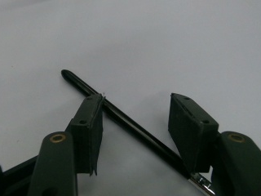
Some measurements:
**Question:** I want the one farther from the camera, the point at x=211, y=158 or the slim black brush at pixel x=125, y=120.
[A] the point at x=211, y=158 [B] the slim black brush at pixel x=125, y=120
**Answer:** [B]

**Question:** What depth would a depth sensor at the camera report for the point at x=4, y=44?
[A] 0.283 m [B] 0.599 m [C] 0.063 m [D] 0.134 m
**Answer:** [D]

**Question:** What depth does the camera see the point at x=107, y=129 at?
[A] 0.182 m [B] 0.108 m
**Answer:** [B]

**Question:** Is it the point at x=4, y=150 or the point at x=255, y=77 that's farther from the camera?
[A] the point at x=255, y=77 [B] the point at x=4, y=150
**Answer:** [A]

